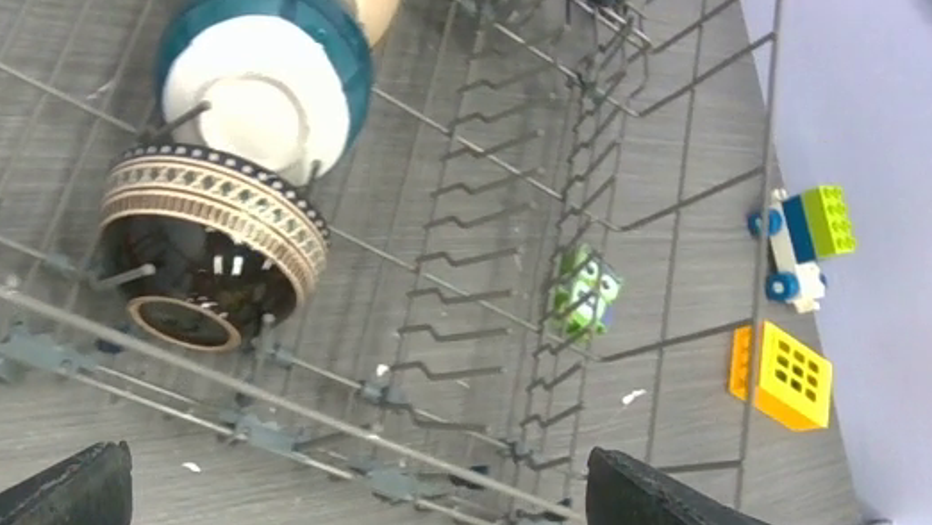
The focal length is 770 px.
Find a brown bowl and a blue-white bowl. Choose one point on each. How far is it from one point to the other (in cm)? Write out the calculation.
Brown bowl: at (209, 220), depth ≈ 32.5 cm
Blue-white bowl: at (266, 58), depth ≈ 35.7 cm
Gap in the image plane ≈ 8.4 cm
Depth gap = 35.7 − 32.5 = 3.2 cm
Total distance = √(gap in the image plane² + depth gap²) = √(8.4² + 3.2²) = 9.0 cm
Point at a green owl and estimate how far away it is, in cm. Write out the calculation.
Location: (588, 286)
Edge pixels: (576, 335), (594, 256)
Apparent span = √((594 − 576)² + (335 − 256)²) = 81 px
Real span ≈ 6.5 cm
Distance = focal length × real span ÷ apparent span = 770 × 6.5 ÷ 81 = 61.8 cm
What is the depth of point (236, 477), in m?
0.451
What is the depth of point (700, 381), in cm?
66.7
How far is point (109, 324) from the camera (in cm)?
43.0
